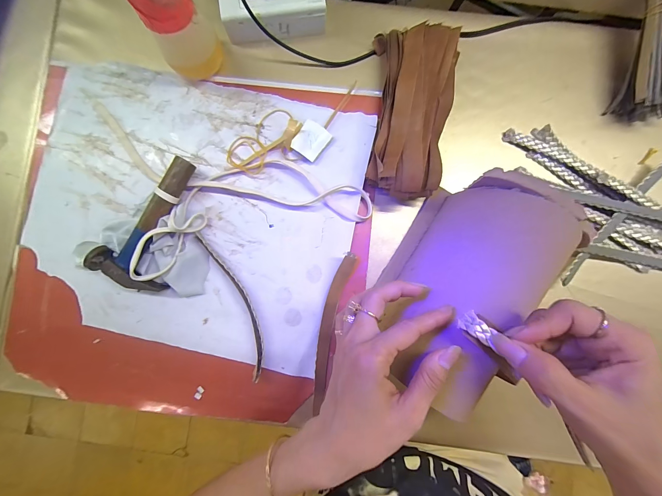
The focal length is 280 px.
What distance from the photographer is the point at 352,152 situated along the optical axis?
34.1 centimetres

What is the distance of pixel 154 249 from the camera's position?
0.326 metres

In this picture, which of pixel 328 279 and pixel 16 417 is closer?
pixel 328 279

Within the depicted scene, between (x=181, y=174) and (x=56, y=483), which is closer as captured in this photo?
(x=181, y=174)

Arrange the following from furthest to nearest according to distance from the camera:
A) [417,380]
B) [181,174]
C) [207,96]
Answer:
[207,96]
[181,174]
[417,380]

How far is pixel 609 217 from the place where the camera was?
32.4cm

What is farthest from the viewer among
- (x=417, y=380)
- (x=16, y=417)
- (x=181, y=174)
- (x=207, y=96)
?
(x=16, y=417)

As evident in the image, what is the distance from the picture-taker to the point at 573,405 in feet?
0.532

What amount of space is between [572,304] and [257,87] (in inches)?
14.95

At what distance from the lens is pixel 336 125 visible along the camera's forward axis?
34.6 cm

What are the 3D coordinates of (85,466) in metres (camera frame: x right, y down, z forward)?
(-0.915, 0.817, 1.046)

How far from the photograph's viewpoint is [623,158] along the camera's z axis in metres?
0.340

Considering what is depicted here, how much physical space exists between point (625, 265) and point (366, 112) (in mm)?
352

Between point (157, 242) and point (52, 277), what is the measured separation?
13.9 cm

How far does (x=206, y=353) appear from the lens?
329 millimetres

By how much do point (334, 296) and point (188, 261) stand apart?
0.172 m

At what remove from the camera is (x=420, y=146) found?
0.290m

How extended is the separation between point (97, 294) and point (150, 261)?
0.077 metres

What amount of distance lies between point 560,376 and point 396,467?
0.688ft

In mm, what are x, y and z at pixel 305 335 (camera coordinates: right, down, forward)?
(-30, 102, 326)

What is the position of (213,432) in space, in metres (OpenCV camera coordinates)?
(-0.449, 0.704, 1.072)

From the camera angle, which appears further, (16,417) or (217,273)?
(16,417)

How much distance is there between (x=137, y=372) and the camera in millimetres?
326
